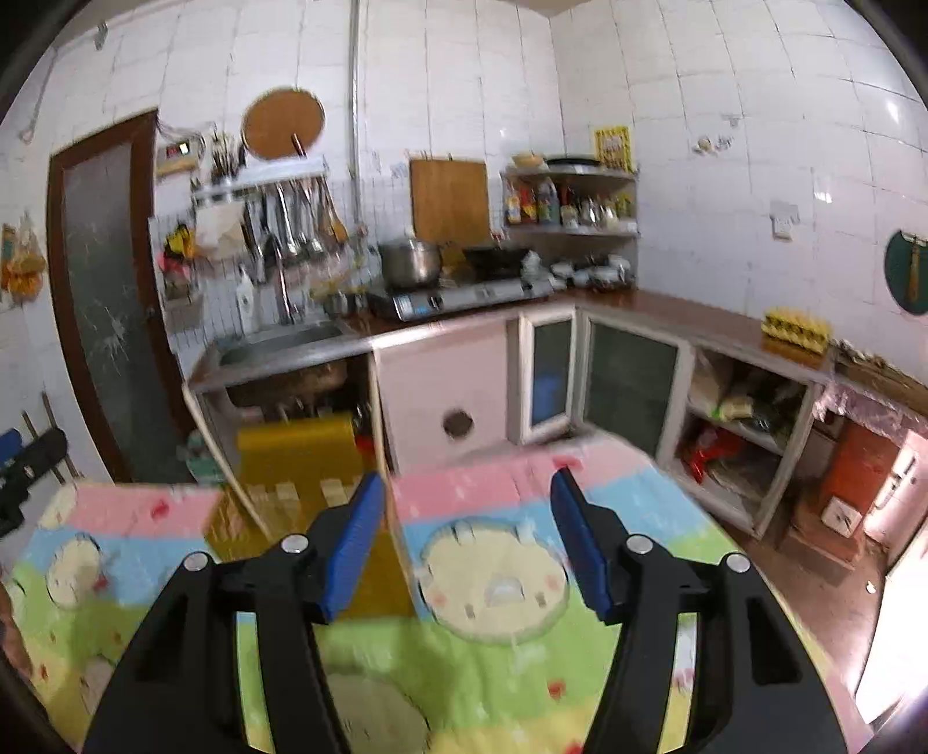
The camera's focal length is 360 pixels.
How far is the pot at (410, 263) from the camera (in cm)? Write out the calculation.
Actual size: about 22.3 cm
Opposite edges: (382, 266), (441, 258)
Size in pixels = sqrt((441 - 382)^2 + (266 - 258)^2) = 60 px
Depth = focal length * actual size / size in pixels = 360 * 22.3 / 60 = 133.8 cm
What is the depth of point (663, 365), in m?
1.193
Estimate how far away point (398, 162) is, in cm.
141.9
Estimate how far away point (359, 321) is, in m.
1.273
